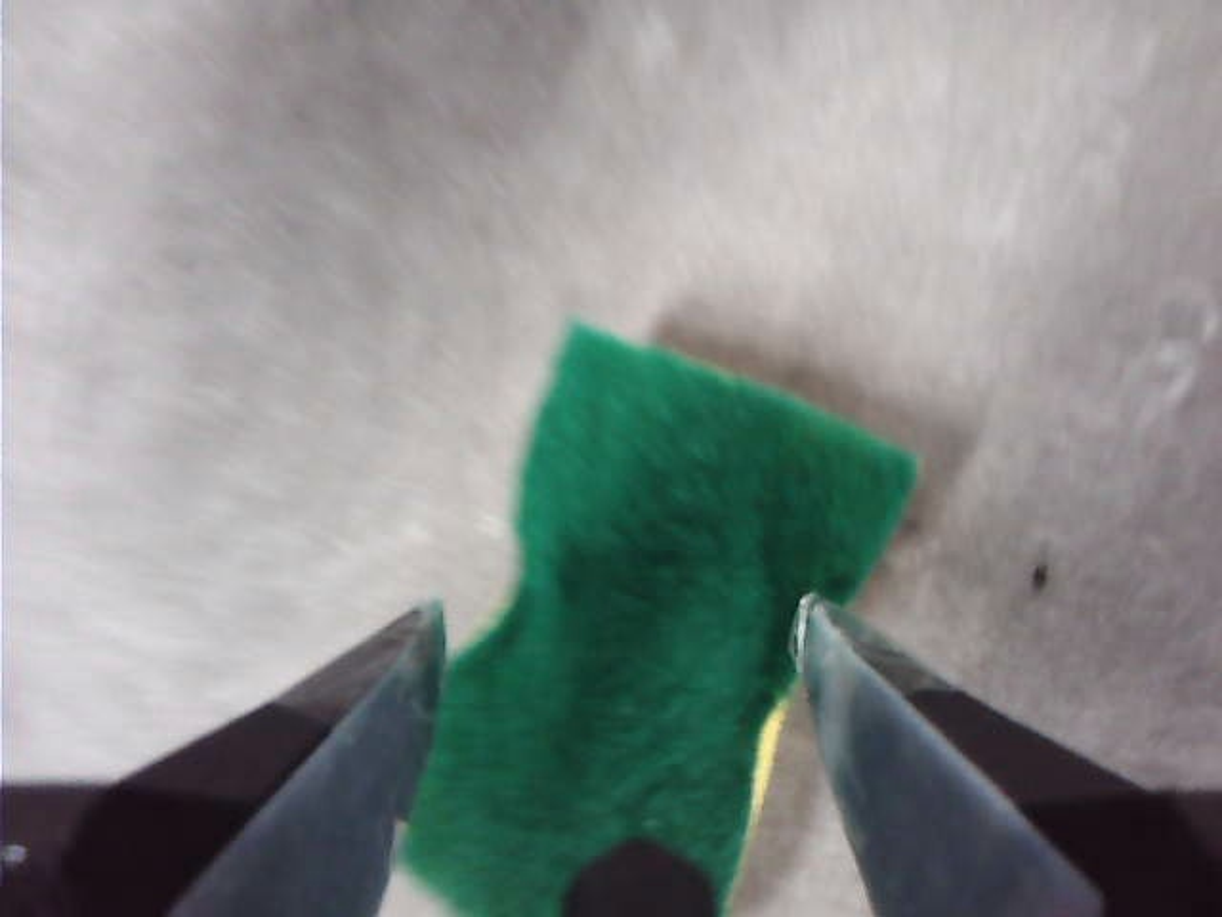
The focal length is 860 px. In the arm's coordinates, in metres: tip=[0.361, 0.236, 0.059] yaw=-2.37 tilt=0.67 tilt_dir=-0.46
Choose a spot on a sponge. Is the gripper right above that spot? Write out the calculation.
Sponge: pixel (694, 497)
Going straight down, the gripper lands at: (671, 634)
Gap right in the picture ≈ 0.005 m
Gap up in the picture ≈ 0.026 m
Picture right, in the arm's axes = (cos(yaw), sin(yaw)) = (cos(-2.37), sin(-2.37)) = (-0.717, -0.697)
Picture up, in the arm's axes = (-sin(yaw), cos(yaw)) = (0.697, -0.717)
Move = gap right × picture right + gap up × picture up = 0.005 × (-0.717, -0.697) + 0.026 × (0.697, -0.717) = (0.015, -0.022) m
New position = tip + move = (0.361, 0.236) + (0.015, -0.022) = (0.376, 0.214) m
Distance to move = √(0.015² + (-0.022)²) = 0.027 m
Lined up (within 0.02 m)? 0.027 ≥ 0.02, so no
